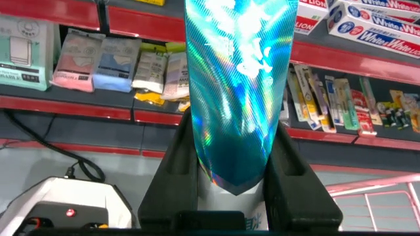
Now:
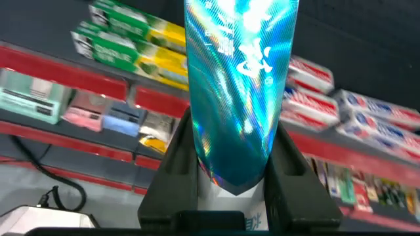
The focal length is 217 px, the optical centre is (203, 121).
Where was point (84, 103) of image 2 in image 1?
[70, 65]
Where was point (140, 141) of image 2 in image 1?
[135, 96]
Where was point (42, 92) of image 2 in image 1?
[23, 58]
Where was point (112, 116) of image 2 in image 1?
[101, 74]
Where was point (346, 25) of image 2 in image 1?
out of view
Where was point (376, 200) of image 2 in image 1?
[380, 123]
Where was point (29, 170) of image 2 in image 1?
[37, 149]
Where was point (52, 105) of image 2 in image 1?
[38, 71]
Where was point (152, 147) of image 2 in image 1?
[148, 101]
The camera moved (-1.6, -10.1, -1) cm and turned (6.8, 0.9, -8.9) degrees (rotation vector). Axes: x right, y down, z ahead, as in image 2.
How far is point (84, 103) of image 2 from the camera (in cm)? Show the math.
In image 1: (70, 65)
Lens distortion: small
Corrected for the turn = (70, 65) rotated by (-6.8, -0.9, 8.9) degrees = (77, 72)
Parallax in y = 72 - 103 = -31 px
Pixels from centre = 72 - 121 = -49 px
Depth = (focal length · move down - pixels from centre · move ahead) / parallax = (217 · (-10.1) - (-49) · (-1)) / (-31) = (-2191.7 - 49) / (-31) = -2240.7 / (-31) = 72.3 cm
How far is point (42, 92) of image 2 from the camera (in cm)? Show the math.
In image 1: (23, 58)
Lens distortion: small
Corrected for the turn = (23, 58) rotated by (-6.8, -0.9, 8.9) degrees = (33, 58)
Parallax in y = 58 - 92 = -34 px
Pixels from centre = 58 - 121 = -63 px
Depth = (focal length · move down - pixels from centre · move ahead) / parallax = (217 · (-10.1) - (-63) · (-1)) / (-34) = (-2191.7 - 63) / (-34) = -2254.7 / (-34) = 66.3 cm
